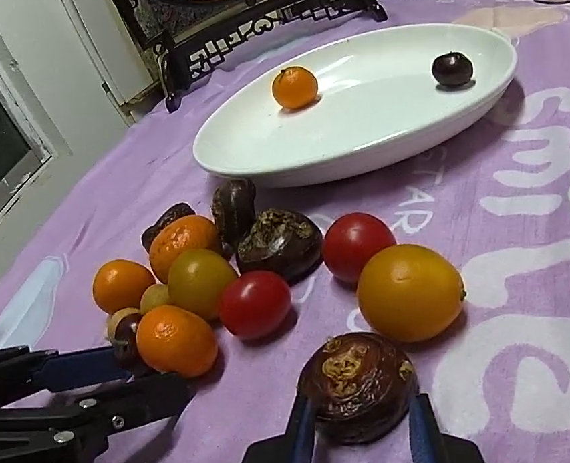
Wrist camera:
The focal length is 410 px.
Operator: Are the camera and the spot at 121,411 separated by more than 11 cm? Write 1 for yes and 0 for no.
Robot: 1
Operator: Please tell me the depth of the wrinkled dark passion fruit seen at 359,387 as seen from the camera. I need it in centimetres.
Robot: I'd say 11.6 cm.
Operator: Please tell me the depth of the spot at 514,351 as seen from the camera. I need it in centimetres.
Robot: I'd say 12.1 cm.
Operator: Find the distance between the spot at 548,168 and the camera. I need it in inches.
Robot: The spot at 548,168 sits about 7.1 in away.
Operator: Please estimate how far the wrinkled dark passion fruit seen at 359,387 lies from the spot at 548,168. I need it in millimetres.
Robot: 156 mm
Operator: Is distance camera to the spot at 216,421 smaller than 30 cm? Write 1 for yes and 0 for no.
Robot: 1
